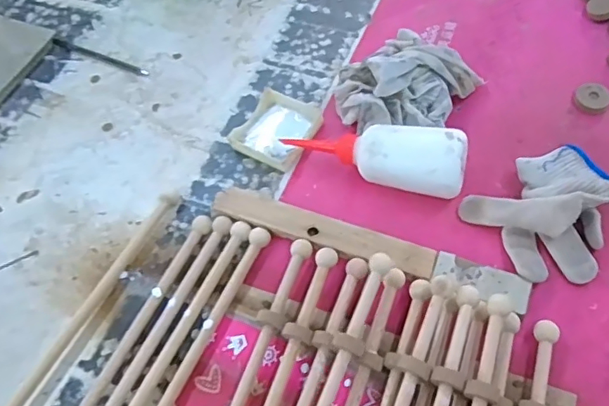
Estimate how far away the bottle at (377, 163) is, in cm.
51.8
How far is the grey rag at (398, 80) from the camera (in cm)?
55.4
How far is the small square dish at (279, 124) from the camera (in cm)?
56.3
